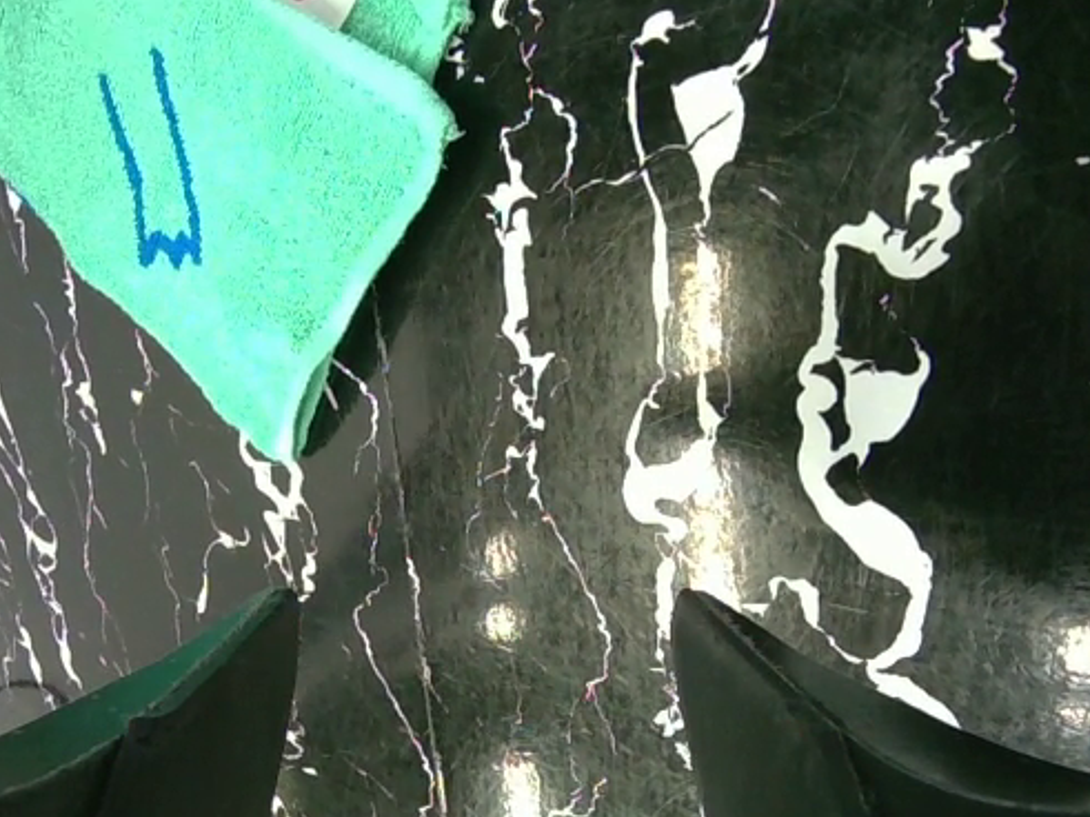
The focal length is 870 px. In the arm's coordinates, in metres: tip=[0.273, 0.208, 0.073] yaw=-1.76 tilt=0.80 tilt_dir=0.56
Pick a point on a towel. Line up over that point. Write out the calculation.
Towel: at (225, 160)
Spot straight below the gripper: (642, 513)
Error right in the image ≈ -0.118 m
Error up in the image ≈ 0.078 m
Image right, in the arm's axes = (cos(yaw), sin(yaw)) = (cos(-1.76), sin(-1.76)) = (-0.188, -0.982)
Image up, in the arm's axes = (-sin(yaw), cos(yaw)) = (0.982, -0.188)
Move = error right × image right + error up × image up = -0.118 × (-0.188, -0.982) + 0.078 × (0.982, -0.188) = (0.099, 0.101) m
Target = tip + move = (0.273, 0.208) + (0.099, 0.101) = (0.372, 0.309) m
Length of the move = √(0.099² + 0.101²) = 0.141 m
Lined up before the move (within 0.02 m)? 0.141 ≥ 0.02, so no
